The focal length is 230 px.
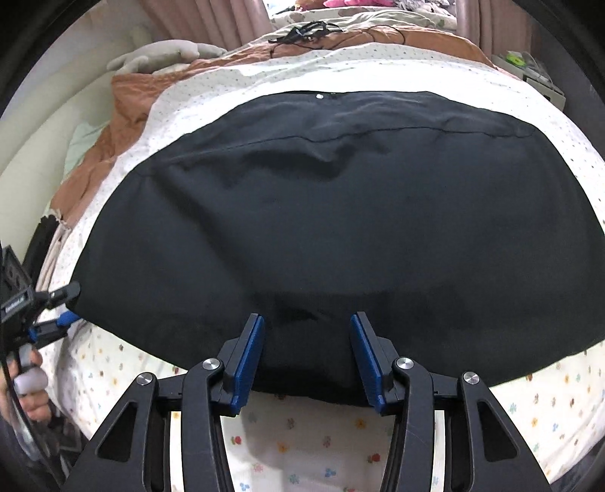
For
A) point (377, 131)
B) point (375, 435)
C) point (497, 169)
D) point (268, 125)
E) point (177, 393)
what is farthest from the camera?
point (268, 125)

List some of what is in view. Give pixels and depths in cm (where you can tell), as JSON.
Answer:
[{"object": "large black garment", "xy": [333, 211], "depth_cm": 15.9}, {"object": "grey plush toy", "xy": [163, 56]}, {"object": "orange blanket", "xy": [125, 125]}, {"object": "white flower-print bedsheet", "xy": [324, 443], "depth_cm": 9.8}]

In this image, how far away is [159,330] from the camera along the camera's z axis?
5.65 inches

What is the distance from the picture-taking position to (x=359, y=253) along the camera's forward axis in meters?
0.137

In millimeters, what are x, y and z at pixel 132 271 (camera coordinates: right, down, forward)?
(-161, 10, 172)

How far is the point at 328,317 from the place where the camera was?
0.405ft

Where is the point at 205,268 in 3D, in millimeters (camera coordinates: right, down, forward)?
(-71, 6, 156)

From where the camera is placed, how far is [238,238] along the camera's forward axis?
0.528ft

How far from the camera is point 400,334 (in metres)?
0.113

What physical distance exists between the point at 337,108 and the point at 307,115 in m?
0.039

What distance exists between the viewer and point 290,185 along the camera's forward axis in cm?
18.3

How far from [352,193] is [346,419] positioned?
149 millimetres

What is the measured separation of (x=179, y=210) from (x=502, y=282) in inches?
10.53

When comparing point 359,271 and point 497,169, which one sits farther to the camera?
point 497,169

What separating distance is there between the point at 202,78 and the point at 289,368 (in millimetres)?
799

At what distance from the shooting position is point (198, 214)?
0.187 metres

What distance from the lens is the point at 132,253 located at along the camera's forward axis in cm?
18.3

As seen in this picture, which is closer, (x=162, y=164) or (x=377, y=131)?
(x=377, y=131)
